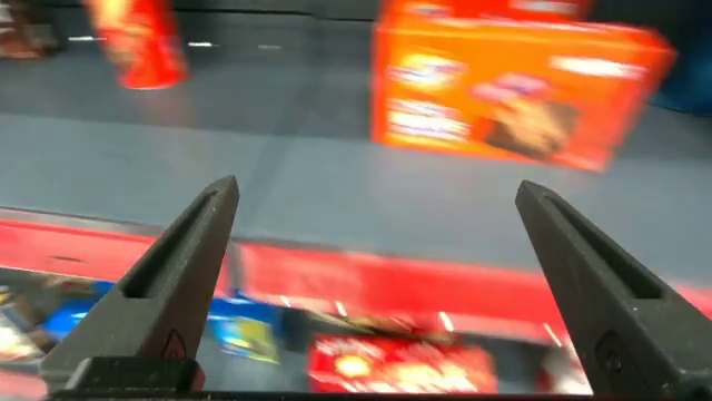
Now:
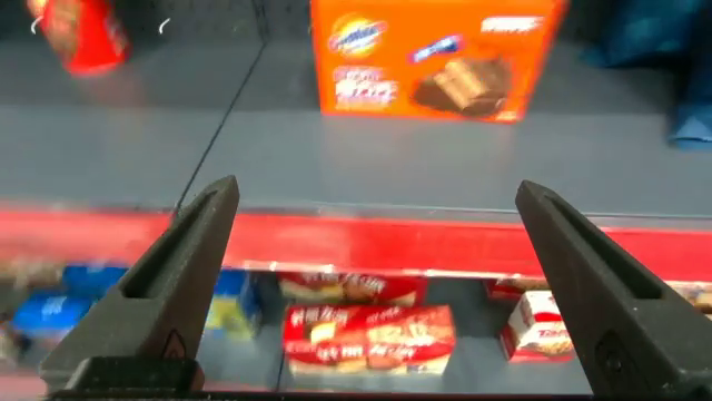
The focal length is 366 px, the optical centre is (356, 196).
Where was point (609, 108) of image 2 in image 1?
[685, 157]
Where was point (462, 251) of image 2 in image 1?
[531, 307]
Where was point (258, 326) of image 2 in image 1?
[284, 352]
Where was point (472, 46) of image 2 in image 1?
[546, 87]
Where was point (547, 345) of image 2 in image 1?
hidden
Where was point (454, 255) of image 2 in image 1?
[521, 311]
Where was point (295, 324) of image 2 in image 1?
[321, 354]
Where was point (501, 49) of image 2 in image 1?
[575, 91]
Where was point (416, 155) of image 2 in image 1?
[479, 197]
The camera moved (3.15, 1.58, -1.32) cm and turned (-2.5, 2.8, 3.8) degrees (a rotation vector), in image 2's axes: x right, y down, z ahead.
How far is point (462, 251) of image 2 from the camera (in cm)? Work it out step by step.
Match in image 1: (531, 307)
Lens distortion: small
With the camera's turn undone = (531, 307) rotated by (2.5, -2.8, -3.8) degrees = (514, 277)
Parallax in x = 514 - 462 = 52 px
Pixels from centre = 514 - 356 = 158 px
Depth = (focal length · move right - pixels from centre · move ahead) / parallax = (366 · 3.15 - 158 · (-1.32)) / 52 = (1152.9 - (-208.56)) / 52 = 1361.46 / 52 = 26.2 cm
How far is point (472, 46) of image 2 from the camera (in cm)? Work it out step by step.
Match in image 1: (546, 87)
Lens distortion: small
With the camera's turn undone = (546, 87) rotated by (2.5, -2.8, -3.8) degrees = (518, 60)
Parallax in x = 518 - 472 = 46 px
Pixels from centre = 518 - 356 = 162 px
Depth = (focal length · move right - pixels from centre · move ahead) / parallax = (366 · 3.15 - 162 · (-1.32)) / 46 = (1152.9 - (-213.84)) / 46 = 1366.74 / 46 = 29.7 cm
